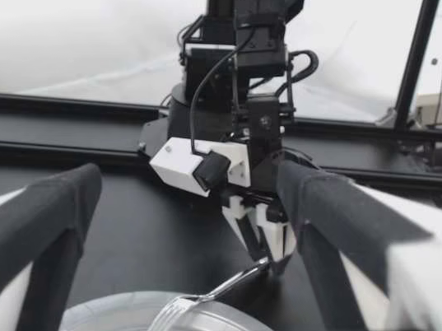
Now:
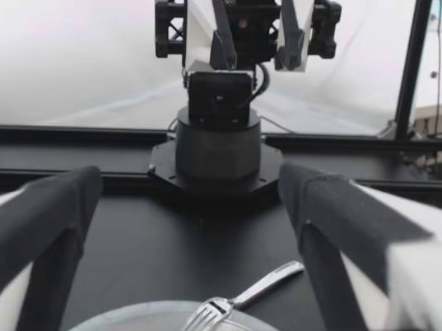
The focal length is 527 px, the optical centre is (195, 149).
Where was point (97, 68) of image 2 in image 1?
[89, 37]
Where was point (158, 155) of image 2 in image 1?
[149, 132]
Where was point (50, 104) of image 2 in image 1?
[38, 73]
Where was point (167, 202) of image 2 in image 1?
[156, 184]
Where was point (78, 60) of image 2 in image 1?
[69, 28]
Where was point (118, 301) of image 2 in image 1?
[102, 289]
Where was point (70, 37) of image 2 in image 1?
[61, 3]
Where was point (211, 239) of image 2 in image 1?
[201, 225]
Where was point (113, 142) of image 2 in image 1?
[103, 116]
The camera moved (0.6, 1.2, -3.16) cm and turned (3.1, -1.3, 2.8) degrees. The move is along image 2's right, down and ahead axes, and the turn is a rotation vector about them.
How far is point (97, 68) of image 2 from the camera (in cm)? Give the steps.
In image 1: (89, 37)
Lens distortion: small
Corrected for the turn = (89, 37) rotated by (-3.1, 1.3, -2.8) degrees = (98, 72)
Parallax in y = 72 − 68 = 4 px, too small to triangulate
Depth by eye ≈ 95.3 cm
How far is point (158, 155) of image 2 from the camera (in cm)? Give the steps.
In image 1: (149, 132)
Lens distortion: small
Corrected for the turn = (149, 132) rotated by (-3.1, 1.3, -2.8) degrees = (161, 162)
Parallax in y = 162 − 155 = 7 px, too small to triangulate
Depth by eye ≈ 79.7 cm
